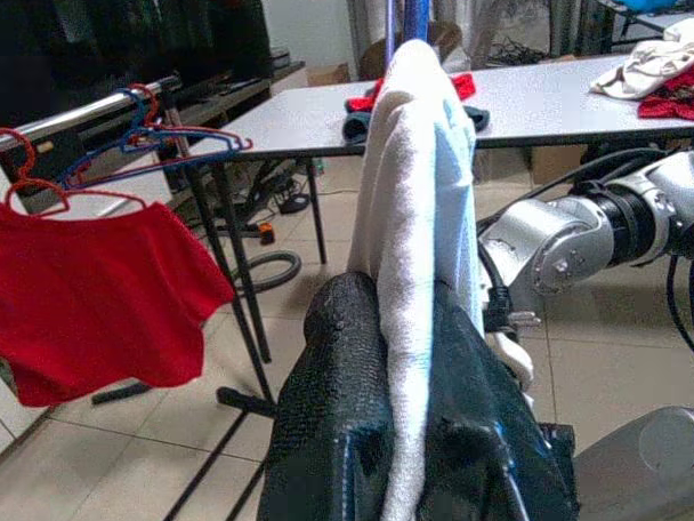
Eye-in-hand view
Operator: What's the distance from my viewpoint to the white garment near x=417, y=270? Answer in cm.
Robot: 6.8 cm
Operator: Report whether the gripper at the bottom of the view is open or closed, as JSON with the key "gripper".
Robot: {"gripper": "closed"}
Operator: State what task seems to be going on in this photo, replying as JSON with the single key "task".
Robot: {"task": "handling clothes and hanging them on a rack"}
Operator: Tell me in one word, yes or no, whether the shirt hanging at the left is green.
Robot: No
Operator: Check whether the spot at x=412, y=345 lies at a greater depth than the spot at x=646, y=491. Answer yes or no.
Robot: no
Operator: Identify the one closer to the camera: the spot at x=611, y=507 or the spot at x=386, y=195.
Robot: the spot at x=386, y=195
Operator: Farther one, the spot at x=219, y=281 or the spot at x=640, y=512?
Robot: the spot at x=219, y=281
